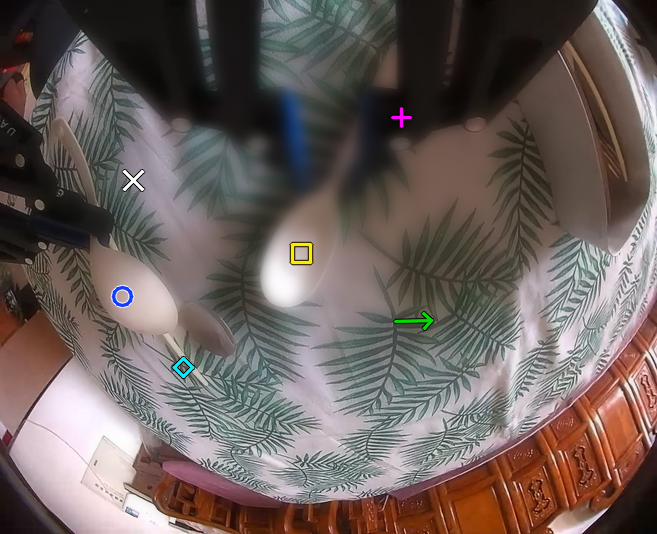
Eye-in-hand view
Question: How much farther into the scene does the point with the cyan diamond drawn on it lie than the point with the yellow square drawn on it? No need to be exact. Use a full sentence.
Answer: From the viewpoint, the point with the cyan diamond drawn on it is farther than the point with the yellow square drawn on it by approximately 45 mm.

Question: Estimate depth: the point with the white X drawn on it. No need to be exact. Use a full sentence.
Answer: The distance between the lens and the point with the white X drawn on it is 123 mm.

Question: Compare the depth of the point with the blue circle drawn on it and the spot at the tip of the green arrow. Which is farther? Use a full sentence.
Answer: When the point with the blue circle drawn on it and the spot at the tip of the green arrow are compared by camera distance, the farther is the spot at the tip of the green arrow.

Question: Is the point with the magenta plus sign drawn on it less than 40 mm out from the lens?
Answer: No

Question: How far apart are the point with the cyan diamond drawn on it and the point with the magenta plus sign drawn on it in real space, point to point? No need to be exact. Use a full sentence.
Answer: distance from the point with the cyan diamond drawn on it to the point with the magenta plus sign drawn on it is roughly 237 mm

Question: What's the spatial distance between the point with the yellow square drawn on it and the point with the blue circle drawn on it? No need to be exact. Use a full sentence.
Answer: The point with the blue circle drawn on it lies at a distance from the point with the yellow square drawn on it of about 101 mm.

